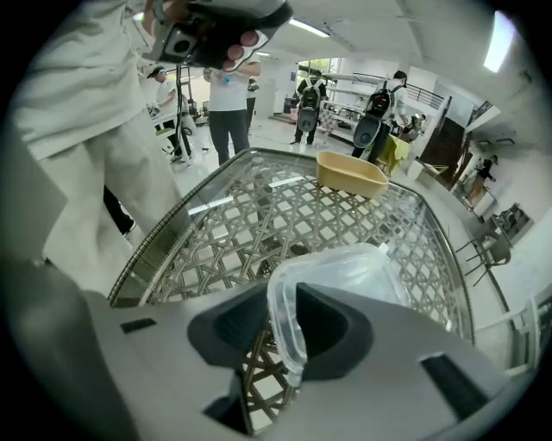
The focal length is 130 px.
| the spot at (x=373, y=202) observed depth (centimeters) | 26.7 |
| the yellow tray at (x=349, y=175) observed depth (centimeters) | 23.6 |
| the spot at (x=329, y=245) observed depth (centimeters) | 19.5 |
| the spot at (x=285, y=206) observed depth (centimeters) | 24.5 |
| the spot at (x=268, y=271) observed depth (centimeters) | 16.8 |
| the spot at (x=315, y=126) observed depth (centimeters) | 211.7 |
